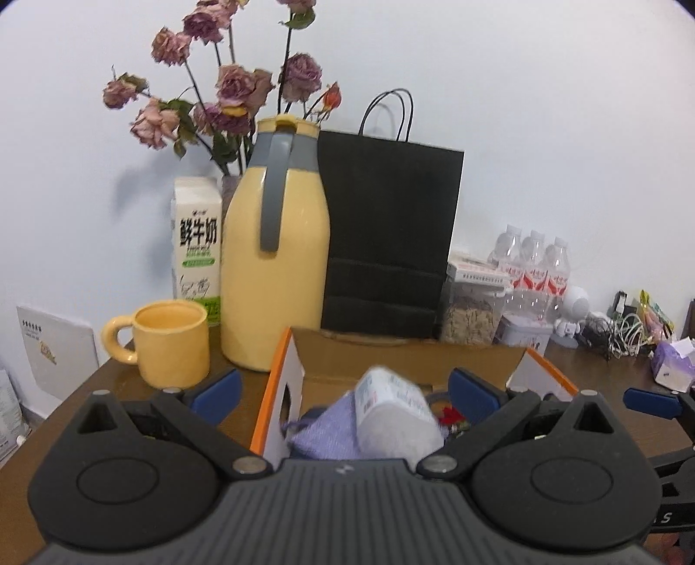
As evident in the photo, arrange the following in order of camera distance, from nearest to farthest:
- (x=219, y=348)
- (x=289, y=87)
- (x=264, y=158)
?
1. (x=264, y=158)
2. (x=289, y=87)
3. (x=219, y=348)

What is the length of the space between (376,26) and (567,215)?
57.3 centimetres

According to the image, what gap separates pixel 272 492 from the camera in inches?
1.98

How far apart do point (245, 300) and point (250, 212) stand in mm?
103

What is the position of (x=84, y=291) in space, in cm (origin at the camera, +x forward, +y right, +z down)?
(64.5, -68.0, 0.2)

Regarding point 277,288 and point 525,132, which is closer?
point 277,288

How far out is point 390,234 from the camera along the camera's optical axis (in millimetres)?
499

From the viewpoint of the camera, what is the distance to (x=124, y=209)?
590mm

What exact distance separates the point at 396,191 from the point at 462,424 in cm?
34.8

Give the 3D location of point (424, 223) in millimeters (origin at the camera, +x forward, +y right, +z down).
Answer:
(488, 123, -104)

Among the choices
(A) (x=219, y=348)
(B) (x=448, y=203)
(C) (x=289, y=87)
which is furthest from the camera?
(B) (x=448, y=203)

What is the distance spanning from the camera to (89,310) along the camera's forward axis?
0.661 metres

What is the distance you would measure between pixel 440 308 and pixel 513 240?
0.217 m

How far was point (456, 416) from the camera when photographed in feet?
0.946

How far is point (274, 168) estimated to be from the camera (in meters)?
0.297

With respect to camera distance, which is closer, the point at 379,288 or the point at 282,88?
the point at 282,88

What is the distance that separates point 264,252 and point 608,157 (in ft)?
2.621

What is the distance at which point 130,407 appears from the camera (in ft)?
0.262

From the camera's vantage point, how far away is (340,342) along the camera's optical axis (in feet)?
1.252

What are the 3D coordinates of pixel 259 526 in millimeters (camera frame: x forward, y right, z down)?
(41, -14, 39)

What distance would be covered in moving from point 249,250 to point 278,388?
16.3cm

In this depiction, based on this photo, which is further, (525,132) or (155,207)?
(155,207)

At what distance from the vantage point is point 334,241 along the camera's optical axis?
1.672 ft
